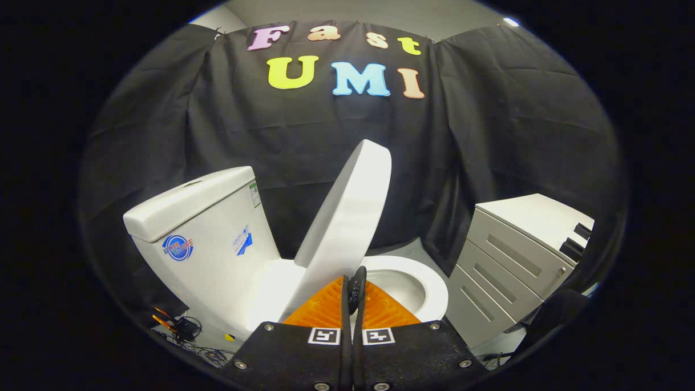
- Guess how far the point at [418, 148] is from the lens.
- 1046 mm
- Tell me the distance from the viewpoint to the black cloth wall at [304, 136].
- 903 mm
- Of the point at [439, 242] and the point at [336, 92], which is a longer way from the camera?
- the point at [439, 242]
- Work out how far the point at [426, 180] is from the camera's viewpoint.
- 1103 mm
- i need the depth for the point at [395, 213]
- 1093 mm
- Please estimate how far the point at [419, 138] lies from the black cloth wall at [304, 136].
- 668 mm
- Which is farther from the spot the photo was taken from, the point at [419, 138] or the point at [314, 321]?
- the point at [419, 138]
